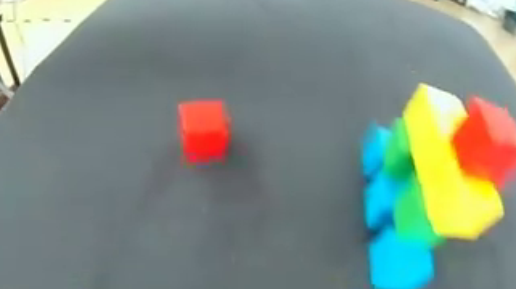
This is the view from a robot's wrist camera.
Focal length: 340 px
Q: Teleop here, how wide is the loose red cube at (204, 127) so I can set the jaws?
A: About 1.3 inches across.
